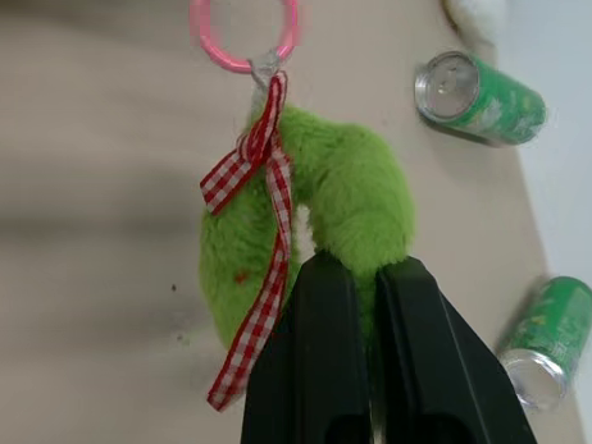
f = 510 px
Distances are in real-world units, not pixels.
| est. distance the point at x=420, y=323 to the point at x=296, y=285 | 0.020 metres. |
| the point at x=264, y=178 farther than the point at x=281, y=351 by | 0.048 metres. |
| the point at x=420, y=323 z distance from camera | 0.071 metres. |
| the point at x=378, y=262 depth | 0.085 metres. |
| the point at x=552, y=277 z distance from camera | 0.517 metres. |
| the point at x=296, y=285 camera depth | 0.079 metres. |
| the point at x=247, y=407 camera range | 0.064 metres. |
